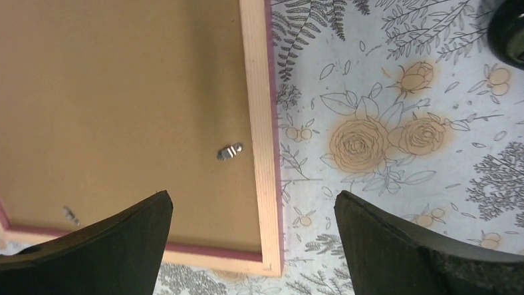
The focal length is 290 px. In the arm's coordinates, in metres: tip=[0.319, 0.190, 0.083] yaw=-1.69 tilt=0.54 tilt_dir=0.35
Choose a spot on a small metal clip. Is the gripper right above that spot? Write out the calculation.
Small metal clip: pixel (227, 152)
Spot straight below the gripper: (280, 148)
Offset right in the image ≈ -0.041 m
Offset up in the image ≈ -0.005 m
Image right, in the arm's axes = (cos(yaw), sin(yaw)) = (cos(-1.69), sin(-1.69)) = (-0.119, -0.993)
Image up, in the arm's axes = (-sin(yaw), cos(yaw)) = (0.993, -0.119)
Move = offset right × image right + offset up × image up = -0.041 × (-0.119, -0.993) + (-0.005) × (0.993, -0.119) = (0.000, 0.041) m
Goal = tip + move = (0.319, 0.190) + (0.000, 0.041) = (0.319, 0.231) m
Length of the move = √(0.000² + 0.041²) = 0.041 m
Lined up (within 0.02 m)? 0.041 ≥ 0.02, so no
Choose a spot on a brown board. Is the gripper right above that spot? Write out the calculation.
Brown board: pixel (109, 94)
Spot straight below the gripper: (280, 148)
Offset right in the image ≈ -0.141 m
Offset up in the image ≈ 0.036 m
Image right, in the arm's axes = (cos(yaw), sin(yaw)) = (cos(-1.69), sin(-1.69)) = (-0.119, -0.993)
Image up, in the arm's axes = (-sin(yaw), cos(yaw)) = (0.993, -0.119)
Move = offset right × image right + offset up × image up = -0.141 × (-0.119, -0.993) + 0.036 × (0.993, -0.119) = (0.053, 0.136) m
Goal = tip + move = (0.319, 0.190) + (0.053, 0.136) = (0.372, 0.326) m
Length of the move = √(0.053² + 0.136²) = 0.146 m
Lined up (within 0.02 m)? 0.146 ≥ 0.02, so no
